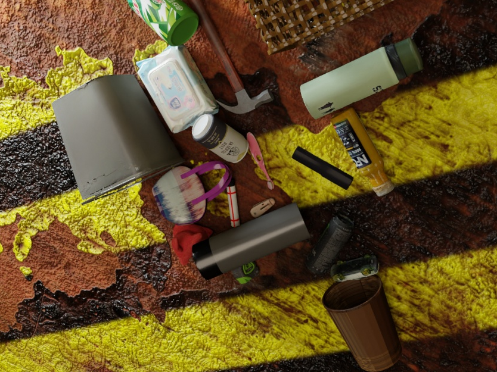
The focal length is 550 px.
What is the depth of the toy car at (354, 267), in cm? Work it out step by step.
Edge pixels: (330, 274), (378, 262)
Actual size parallel to the image plane ≈ 10.7 cm
Apparent size = √((378 - 330)² + (274 - 262)²) = 49 px
Distance = focal length × actual size / apparent size = 550 × 10.7 / 49 = 120.1 cm
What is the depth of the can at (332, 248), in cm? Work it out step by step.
Edge pixels: (347, 217), (312, 273)
Actual size parallel to the image plane ≈ 14.1 cm
Apparent size = √((347 - 312)² + (273 - 217)²) = 66 px
Distance = focal length × actual size / apparent size = 550 × 14.1 / 66 = 117.5 cm
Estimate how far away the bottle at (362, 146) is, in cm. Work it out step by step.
Edge pixels: (340, 112), (386, 194)
Actual size parallel to the image plane ≈ 18.9 cm
Apparent size = √((386 - 340)² + (194 - 112)²) = 94 px
Distance = focal length × actual size / apparent size = 550 × 18.9 / 94 = 110.6 cm
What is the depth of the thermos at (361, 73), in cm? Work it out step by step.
Edge pixels: (304, 105), (418, 51)
Actual size parallel to the image plane ≈ 24.3 cm
Apparent size = √((418 - 304)² + (105 - 51)²) = 126 px
Distance = focal length × actual size / apparent size = 550 × 24.3 / 126 = 106.1 cm
